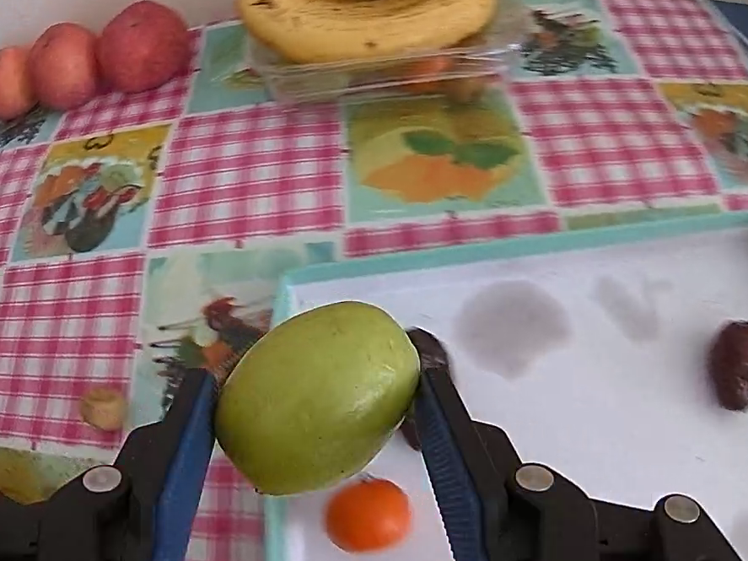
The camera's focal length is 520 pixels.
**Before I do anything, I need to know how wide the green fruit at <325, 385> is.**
Side to side, the width of the green fruit at <325, 385> is about 0.048 m.

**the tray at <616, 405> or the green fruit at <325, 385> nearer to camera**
Between the green fruit at <325, 385> and the tray at <616, 405>, the nearer to the camera turns out to be the green fruit.

